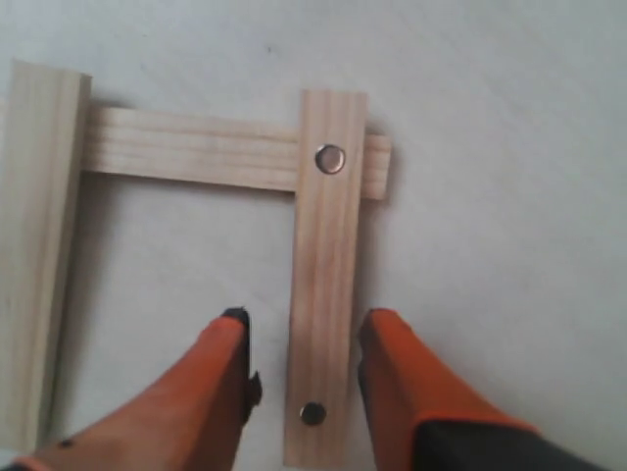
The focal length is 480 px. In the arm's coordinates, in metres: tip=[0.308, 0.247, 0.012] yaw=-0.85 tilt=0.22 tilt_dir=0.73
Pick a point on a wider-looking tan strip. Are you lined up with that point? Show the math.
Wider-looking tan strip: at (38, 245)
Spot straight below the gripper: (309, 325)
Gap right in the picture: about -0.073 m
Gap up in the picture: about 0.020 m
Picture right, in the arm's axes = (cos(yaw), sin(yaw)) = (cos(-0.85), sin(-0.85)) = (0.660, -0.751)
Picture up, in the arm's axes = (-sin(yaw), cos(yaw)) = (0.751, 0.660)
Move = gap right * picture right + gap up * picture up = -0.073 * (0.660, -0.751) + 0.020 * (0.751, 0.660) = (-0.033, 0.068) m
Target = tip + move = (0.308, 0.247) + (-0.033, 0.068) = (0.275, 0.315) m
Length of the move = sqrt((-0.033)^2 + 0.068^2) = 0.076 m
Lined up (within 0.02 m)? 0.076 >= 0.02, so no
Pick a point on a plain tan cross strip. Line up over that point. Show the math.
Plain tan cross strip: at (196, 150)
Spot straight below the gripper: (309, 325)
Gap right in the picture: about -0.031 m
Gap up in the picture: about 0.046 m
Picture right, in the arm's axes = (cos(yaw), sin(yaw)) = (cos(-0.85), sin(-0.85)) = (0.660, -0.751)
Picture up, in the arm's axes = (-sin(yaw), cos(yaw)) = (0.751, 0.660)
Move = gap right * picture right + gap up * picture up = -0.031 * (0.660, -0.751) + 0.046 * (0.751, 0.660) = (0.014, 0.054) m
Target = tip + move = (0.308, 0.247) + (0.014, 0.054) = (0.322, 0.301) m
Length of the move = sqrt(0.014^2 + 0.054^2) = 0.056 m
Lined up before the move (within 0.02 m)? 0.056 >= 0.02, so no
